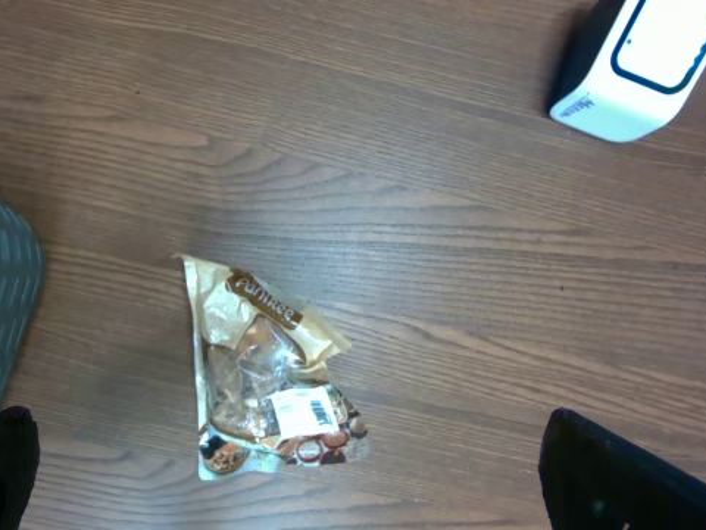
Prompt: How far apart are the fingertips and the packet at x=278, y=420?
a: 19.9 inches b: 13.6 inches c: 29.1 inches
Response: b

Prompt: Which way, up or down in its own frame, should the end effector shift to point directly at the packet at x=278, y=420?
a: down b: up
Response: a

